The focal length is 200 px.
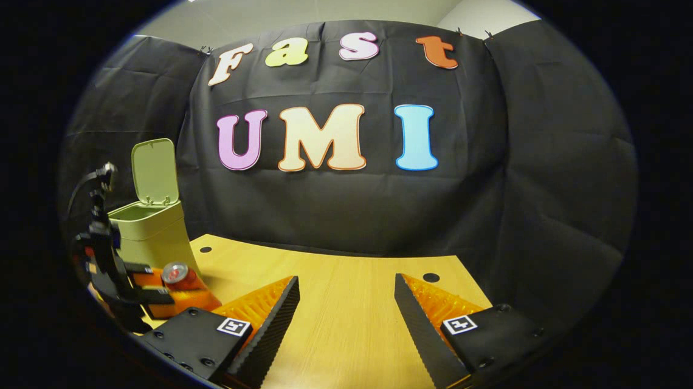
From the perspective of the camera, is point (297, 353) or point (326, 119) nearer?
point (297, 353)

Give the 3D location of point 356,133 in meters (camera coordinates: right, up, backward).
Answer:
(0.040, 0.273, -0.748)

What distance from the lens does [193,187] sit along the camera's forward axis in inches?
35.10

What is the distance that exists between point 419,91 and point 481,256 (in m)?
0.91

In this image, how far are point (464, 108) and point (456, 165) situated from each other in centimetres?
30.6

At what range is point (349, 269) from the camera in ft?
2.01

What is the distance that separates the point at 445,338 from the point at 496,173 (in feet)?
3.08

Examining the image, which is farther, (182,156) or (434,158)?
(182,156)

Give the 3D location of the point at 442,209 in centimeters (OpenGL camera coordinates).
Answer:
(39.1, -6.1, -74.6)

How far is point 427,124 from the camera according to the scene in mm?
710

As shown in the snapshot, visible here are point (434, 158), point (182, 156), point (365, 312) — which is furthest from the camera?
point (182, 156)

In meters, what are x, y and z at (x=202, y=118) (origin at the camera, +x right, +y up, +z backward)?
(-0.811, 0.511, -0.837)

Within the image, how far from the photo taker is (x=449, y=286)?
0.47 meters

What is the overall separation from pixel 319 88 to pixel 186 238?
814 mm

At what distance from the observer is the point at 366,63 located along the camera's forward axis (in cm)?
72.0

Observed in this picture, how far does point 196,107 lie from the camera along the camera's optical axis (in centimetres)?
83.8

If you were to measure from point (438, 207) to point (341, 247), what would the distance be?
446mm

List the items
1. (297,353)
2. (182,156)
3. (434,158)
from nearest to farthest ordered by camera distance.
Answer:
(297,353) < (434,158) < (182,156)

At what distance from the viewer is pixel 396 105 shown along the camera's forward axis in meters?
0.72

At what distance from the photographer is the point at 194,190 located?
0.89 metres

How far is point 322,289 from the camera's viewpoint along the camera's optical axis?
19.29 inches

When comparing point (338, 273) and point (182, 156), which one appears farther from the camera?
point (182, 156)

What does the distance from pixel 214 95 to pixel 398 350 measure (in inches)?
55.91
